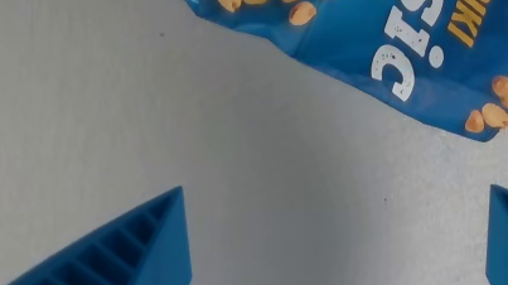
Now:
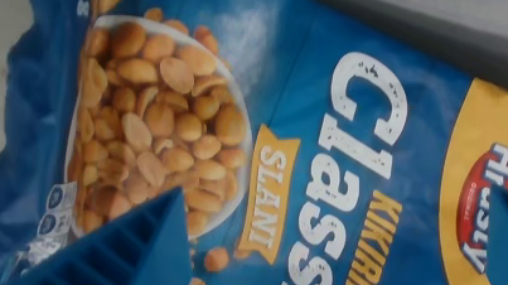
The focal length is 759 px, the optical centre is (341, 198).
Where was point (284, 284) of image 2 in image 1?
[394, 8]
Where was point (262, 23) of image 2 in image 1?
out of view
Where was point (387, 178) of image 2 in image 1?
out of view
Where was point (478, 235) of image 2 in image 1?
out of view
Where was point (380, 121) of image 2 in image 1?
out of view
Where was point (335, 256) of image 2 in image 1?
out of view
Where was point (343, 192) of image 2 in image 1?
out of view
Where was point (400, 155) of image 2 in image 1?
out of view
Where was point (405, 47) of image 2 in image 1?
out of view
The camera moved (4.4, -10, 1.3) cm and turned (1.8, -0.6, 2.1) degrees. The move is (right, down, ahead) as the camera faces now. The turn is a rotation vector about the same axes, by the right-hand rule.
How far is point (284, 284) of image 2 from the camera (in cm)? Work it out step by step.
In image 1: (394, 8)
Lens distortion: small
Corrected for the turn = (394, 8) rotated by (-1.8, 0.6, -2.1) degrees = (395, 31)
Shift in y = 31 − 284 = -253 px
Pixels from centre = 31 − 198 = -167 px
Depth = (focal length × move down − pixels from centre × move ahead) / shift = (759 × (-10) − (-167) × 1.3) / (-253) = (-7590 − (-217.1)) / (-253) = -7372.9 / (-253) = 29.1 cm
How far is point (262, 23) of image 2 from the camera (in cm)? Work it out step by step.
In image 1: out of view, so can't triangulate
Depth by eye ≈ 25.8 cm
